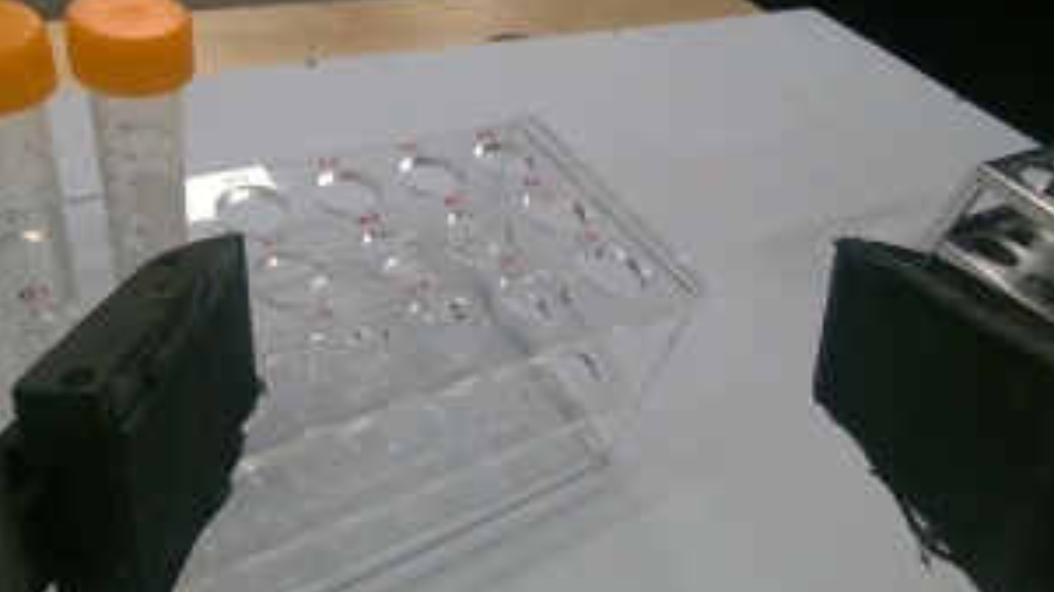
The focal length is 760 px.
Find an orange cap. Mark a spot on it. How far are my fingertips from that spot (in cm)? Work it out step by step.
Where the fingertips would meet: at (522, 320), depth ≈ 11.4 cm
Orange cap: at (131, 50), depth ≈ 12.9 cm
Ahead = object depth - fingertip depth = 12.9 - 11.4 = 1.5 cm
Right of the fingertips ≈ -6.5 cm
Down from the fingertips ≈ -4.5 cm
Straight-line distance = sqrt(ahead^2 + right^2 + down^2) = sqrt(1.5^2 + (-6.5)^2 + (-4.5)^2) = 8.0 cm
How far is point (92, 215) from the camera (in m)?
0.158
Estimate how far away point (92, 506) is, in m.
0.064
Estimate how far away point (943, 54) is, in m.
1.068
